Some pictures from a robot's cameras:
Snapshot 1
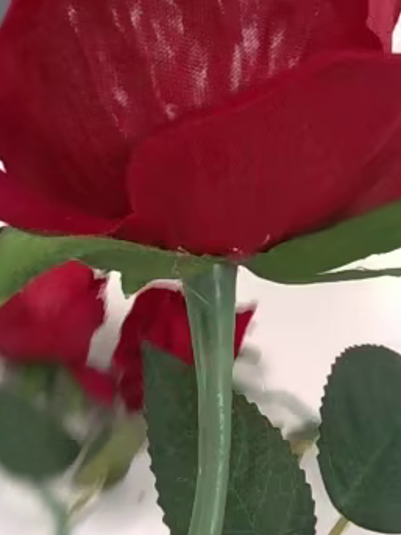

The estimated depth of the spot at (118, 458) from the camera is 13 in.
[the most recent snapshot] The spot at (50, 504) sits 12 in from the camera.
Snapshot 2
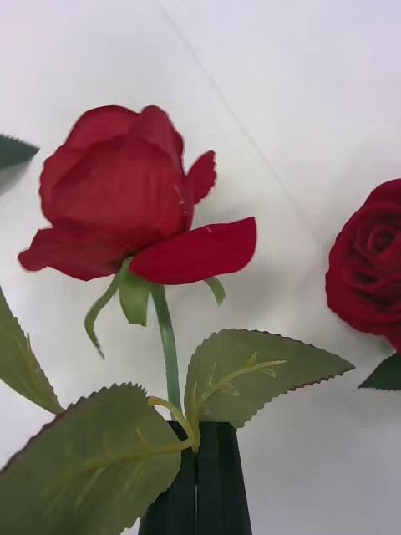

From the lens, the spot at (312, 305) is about 8 in away.
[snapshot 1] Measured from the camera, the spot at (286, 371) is 17 in away.
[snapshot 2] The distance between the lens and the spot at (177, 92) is 8 in.
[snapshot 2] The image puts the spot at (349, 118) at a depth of 8 in.
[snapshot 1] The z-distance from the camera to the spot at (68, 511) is 12 in.
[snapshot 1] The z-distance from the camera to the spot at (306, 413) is 17 in.
